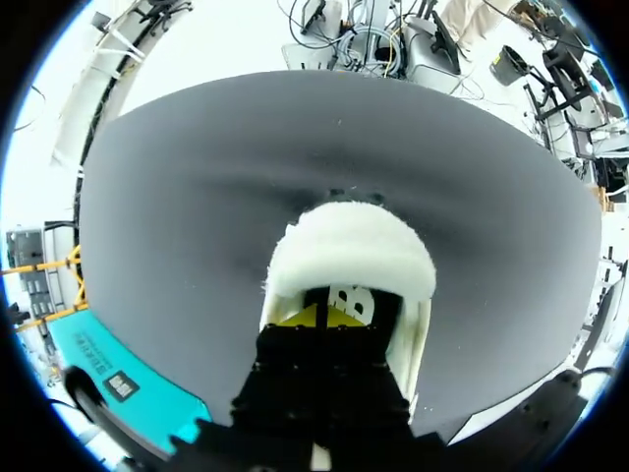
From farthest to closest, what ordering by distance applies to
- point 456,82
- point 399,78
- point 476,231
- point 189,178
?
point 399,78
point 456,82
point 189,178
point 476,231

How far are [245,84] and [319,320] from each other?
218 mm

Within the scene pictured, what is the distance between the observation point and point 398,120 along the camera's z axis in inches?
5.93

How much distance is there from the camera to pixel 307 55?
611 millimetres

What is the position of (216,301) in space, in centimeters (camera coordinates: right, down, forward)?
(-9.7, 6.6, 17.2)

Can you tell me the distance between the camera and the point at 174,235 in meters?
0.174

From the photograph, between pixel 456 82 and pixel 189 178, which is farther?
pixel 456 82

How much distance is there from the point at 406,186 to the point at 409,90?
0.097 metres

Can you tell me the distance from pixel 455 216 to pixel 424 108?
4.02 inches

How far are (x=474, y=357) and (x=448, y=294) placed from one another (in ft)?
0.340

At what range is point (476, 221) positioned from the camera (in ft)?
0.483

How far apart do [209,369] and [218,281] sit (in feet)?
0.398

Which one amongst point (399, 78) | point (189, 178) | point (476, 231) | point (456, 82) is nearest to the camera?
point (476, 231)

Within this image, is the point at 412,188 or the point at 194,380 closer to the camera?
the point at 412,188

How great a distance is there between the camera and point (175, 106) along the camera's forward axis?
0.562ft

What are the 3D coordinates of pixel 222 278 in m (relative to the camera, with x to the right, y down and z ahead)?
(-0.087, 0.043, 0.170)

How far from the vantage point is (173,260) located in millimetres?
176

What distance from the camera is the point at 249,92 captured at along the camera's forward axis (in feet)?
0.530

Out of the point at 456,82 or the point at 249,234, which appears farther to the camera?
the point at 456,82

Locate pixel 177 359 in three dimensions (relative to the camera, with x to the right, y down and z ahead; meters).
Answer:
(-0.185, 0.167, 0.184)

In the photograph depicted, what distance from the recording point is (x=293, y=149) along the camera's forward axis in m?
0.160

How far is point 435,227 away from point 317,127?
12.8cm

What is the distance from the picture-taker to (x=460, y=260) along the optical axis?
0.150 metres
